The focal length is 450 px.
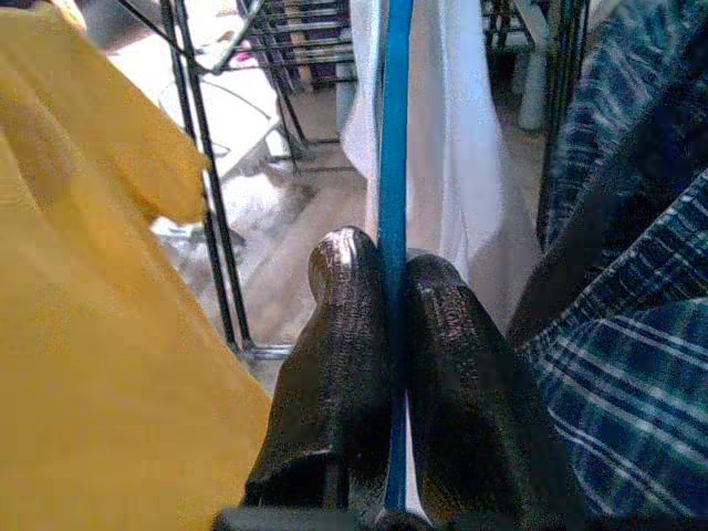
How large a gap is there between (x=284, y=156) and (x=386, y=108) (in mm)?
1263

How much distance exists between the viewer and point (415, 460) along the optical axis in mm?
68

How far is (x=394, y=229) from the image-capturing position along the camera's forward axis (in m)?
0.09

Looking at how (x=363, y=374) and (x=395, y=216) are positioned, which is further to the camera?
(x=395, y=216)

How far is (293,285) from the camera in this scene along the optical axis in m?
0.99

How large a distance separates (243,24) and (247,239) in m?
0.48

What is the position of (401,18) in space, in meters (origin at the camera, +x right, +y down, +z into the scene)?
(0.010, -0.052, 0.095)

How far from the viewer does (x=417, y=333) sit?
7.1 cm

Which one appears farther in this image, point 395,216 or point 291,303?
point 291,303

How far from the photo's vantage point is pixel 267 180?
125.9 cm

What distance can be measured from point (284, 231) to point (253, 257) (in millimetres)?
102

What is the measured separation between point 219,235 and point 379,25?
0.76 meters

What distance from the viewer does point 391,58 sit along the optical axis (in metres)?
0.09

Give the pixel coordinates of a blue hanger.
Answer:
[393, 111]

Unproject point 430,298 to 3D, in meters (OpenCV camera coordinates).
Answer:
(0.013, 0.006, 0.073)

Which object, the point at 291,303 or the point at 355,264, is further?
the point at 291,303

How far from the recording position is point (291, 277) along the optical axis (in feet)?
3.31

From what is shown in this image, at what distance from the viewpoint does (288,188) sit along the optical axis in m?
1.23
